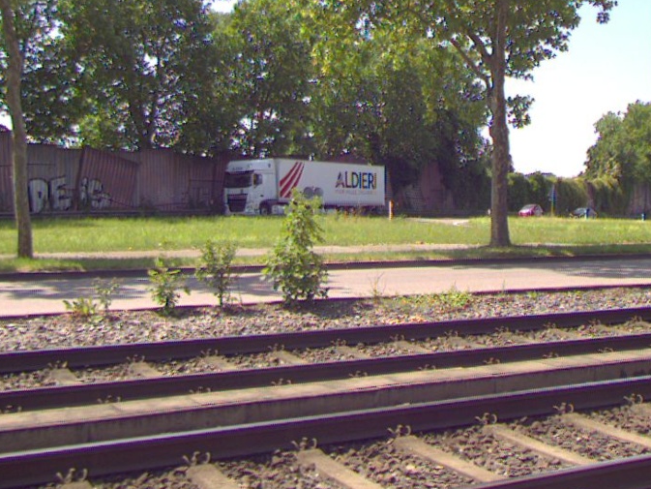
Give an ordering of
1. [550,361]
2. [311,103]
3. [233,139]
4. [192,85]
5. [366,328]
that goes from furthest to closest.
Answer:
[311,103] → [233,139] → [192,85] → [366,328] → [550,361]

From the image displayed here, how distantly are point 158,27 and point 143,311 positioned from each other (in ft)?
168

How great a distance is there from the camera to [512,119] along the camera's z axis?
24432mm

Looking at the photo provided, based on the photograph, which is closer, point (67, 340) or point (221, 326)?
point (67, 340)

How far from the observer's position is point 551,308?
1067 centimetres

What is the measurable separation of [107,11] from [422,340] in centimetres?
4787

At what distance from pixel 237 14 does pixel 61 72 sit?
60.8ft

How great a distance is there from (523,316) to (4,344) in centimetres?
536

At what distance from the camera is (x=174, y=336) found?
8.47 meters

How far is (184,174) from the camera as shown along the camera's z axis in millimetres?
63973

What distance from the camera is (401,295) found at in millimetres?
11821

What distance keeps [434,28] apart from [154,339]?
19290 mm

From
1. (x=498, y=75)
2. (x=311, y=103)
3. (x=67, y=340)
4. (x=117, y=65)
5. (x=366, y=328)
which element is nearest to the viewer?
(x=67, y=340)

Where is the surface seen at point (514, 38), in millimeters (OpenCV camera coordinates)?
(4998, -5249, 24918)

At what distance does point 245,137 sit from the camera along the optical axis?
67.4 meters

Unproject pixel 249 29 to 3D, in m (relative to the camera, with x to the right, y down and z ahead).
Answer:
(-5.36, -14.41, 65.79)

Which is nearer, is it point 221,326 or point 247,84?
point 221,326

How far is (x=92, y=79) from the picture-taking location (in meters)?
53.9

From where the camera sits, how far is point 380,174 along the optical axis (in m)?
75.2

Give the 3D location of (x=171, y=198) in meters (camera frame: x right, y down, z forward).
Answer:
(-10.14, -2.92, 62.73)

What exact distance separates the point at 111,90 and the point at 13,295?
48422mm

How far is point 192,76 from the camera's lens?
6082cm

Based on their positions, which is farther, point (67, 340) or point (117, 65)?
point (117, 65)
